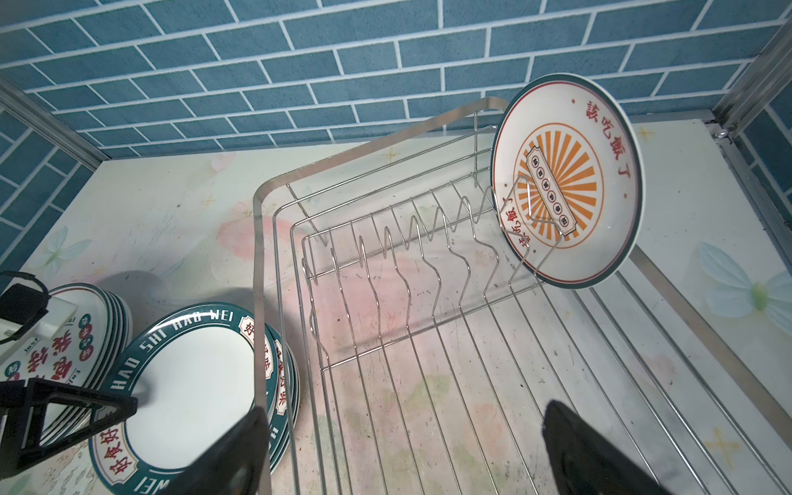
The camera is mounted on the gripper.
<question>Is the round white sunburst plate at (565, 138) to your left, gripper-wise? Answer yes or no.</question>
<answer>no</answer>
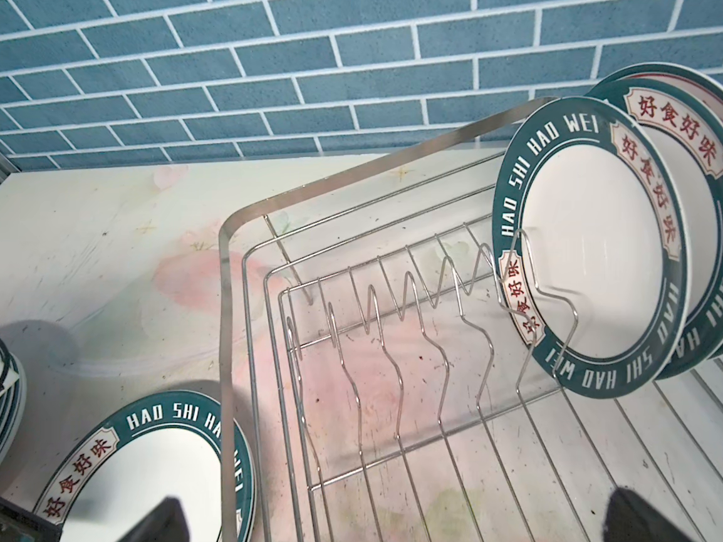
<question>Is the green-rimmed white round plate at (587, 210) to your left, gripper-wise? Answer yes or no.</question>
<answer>no</answer>
